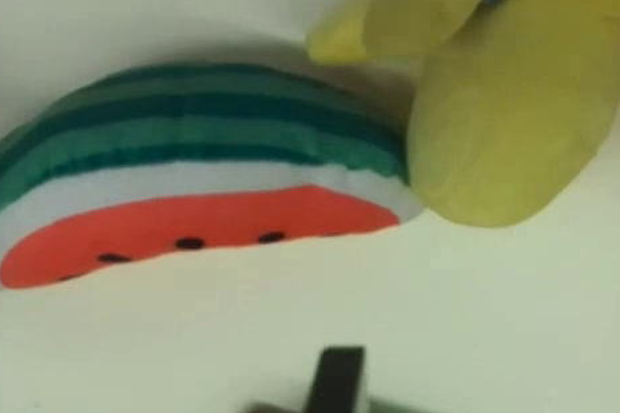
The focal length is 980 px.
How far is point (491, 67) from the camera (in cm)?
24.1
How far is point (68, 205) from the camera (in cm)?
25.5
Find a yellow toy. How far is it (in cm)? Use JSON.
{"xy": [516, 2], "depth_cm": 23.7}
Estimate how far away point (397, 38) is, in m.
0.238
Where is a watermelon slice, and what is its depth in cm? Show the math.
Pixel: (190, 155)
Edges: (164, 65), (194, 250)
Span in pixels = sqrt((194 - 164)^2 + (250 - 65)^2) = 187 px
Real span: about 5.0 cm
Distance from the camera = focal length * real span / span in pixels = 980 * 5.0 / 187 = 26.2 cm
